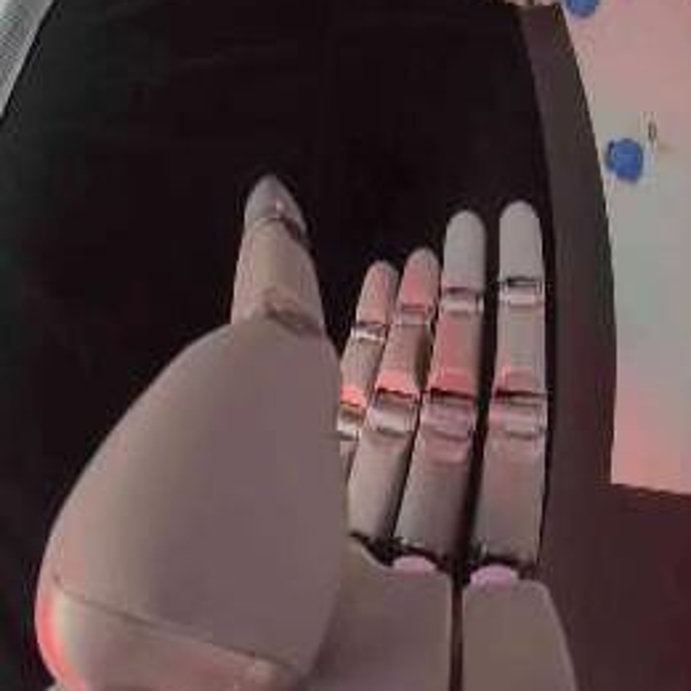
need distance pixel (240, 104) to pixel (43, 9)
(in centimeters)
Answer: Roughly 130.0cm.
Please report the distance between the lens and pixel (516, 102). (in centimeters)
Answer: Roughly 68.1cm.
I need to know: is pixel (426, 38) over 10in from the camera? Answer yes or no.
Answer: Yes.
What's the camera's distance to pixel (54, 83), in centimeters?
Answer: Roughly 82.4cm.
